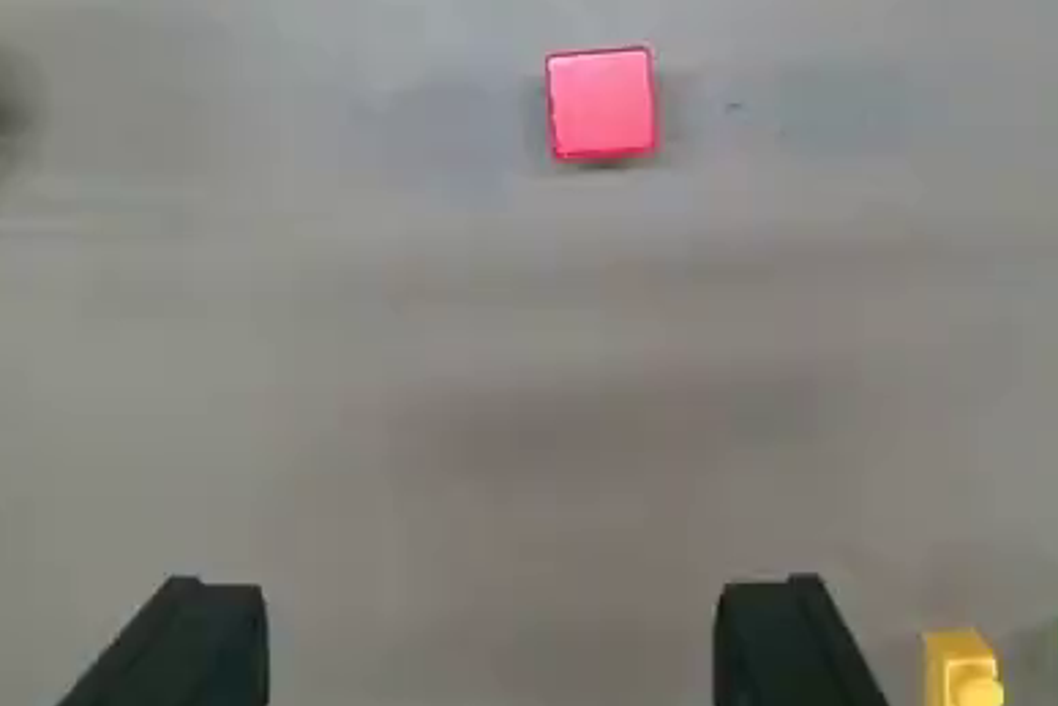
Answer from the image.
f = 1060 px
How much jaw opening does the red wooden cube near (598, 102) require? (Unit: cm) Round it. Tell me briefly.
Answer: The red wooden cube near (598, 102): about 5 centimeters.
